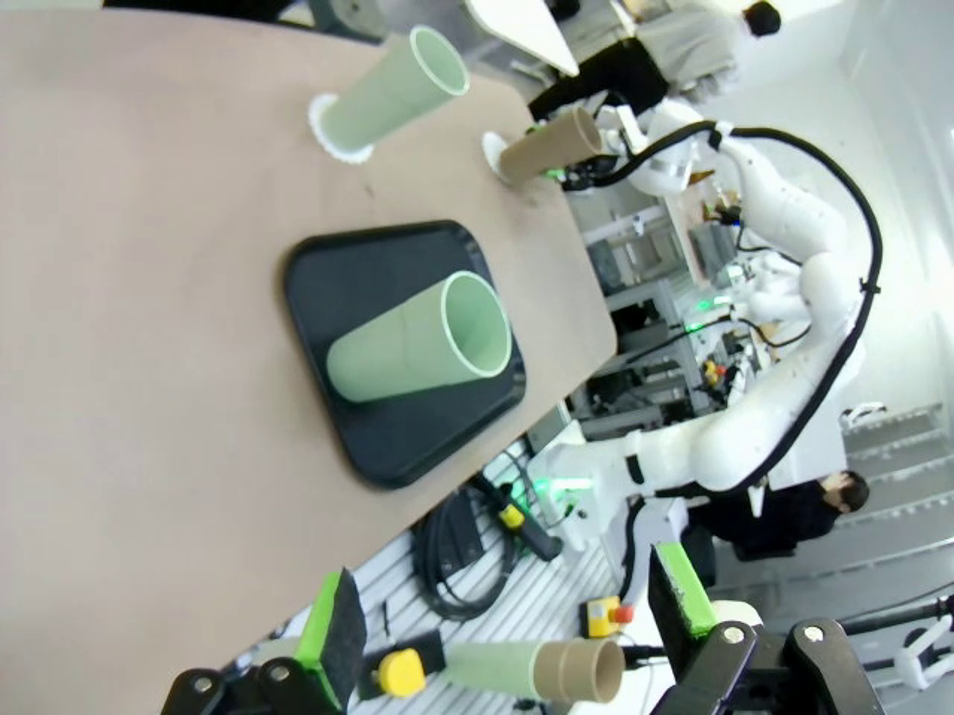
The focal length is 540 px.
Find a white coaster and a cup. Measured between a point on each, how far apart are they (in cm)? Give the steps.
White coaster: at (352, 157), depth ≈ 59.7 cm
Cup: at (444, 335), depth ≈ 39.4 cm
Difference in the image plane ≈ 25.6 cm
Depth difference = 59.7 − 39.4 = 20.3 cm
Distance = √(difference in the image plane² + depth difference²) = √(25.6² + 20.3²) = 32.7 cm
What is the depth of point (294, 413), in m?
0.459
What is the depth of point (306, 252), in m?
0.508
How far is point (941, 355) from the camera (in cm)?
301.8
